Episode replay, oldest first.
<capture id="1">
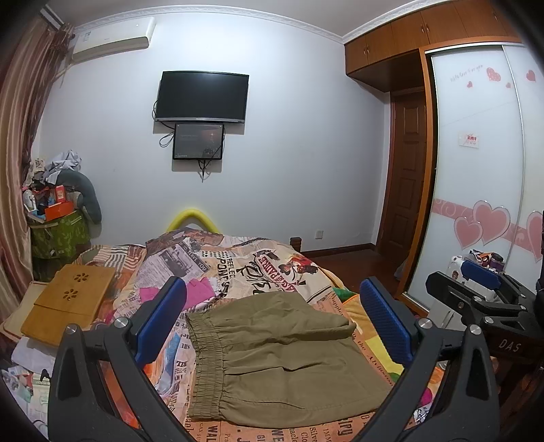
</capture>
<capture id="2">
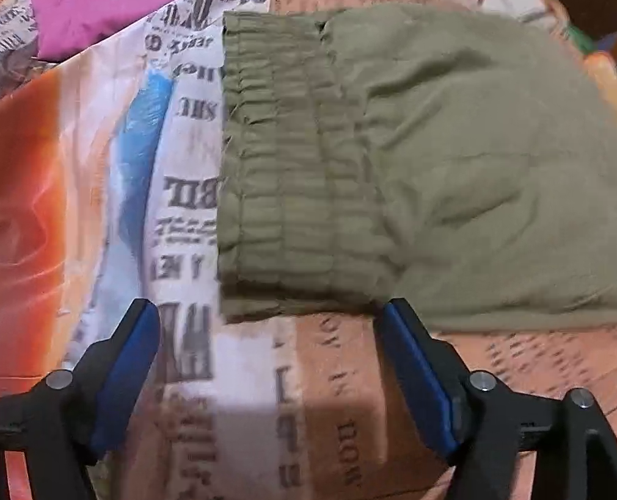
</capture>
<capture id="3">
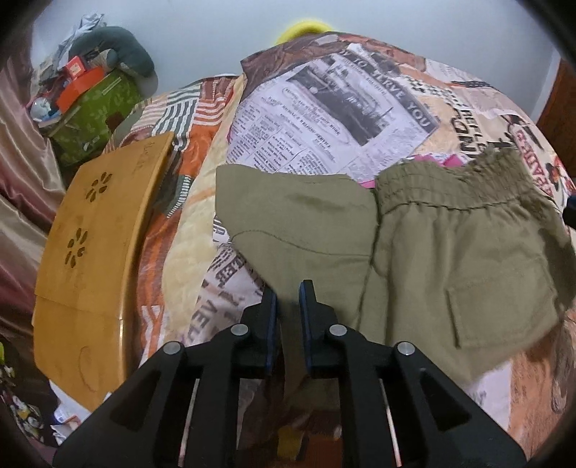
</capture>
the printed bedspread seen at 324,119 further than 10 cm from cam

yes

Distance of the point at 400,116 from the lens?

approximately 26.3 cm

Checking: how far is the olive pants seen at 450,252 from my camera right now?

approximately 12.3 cm

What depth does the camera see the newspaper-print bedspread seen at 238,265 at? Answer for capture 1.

approximately 84.7 cm

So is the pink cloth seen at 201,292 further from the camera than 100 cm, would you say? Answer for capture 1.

no

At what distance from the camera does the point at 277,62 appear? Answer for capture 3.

approximately 31.0 cm

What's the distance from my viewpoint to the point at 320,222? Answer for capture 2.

approximately 12.6 cm

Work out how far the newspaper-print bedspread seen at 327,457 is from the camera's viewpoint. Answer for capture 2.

approximately 10.2 cm

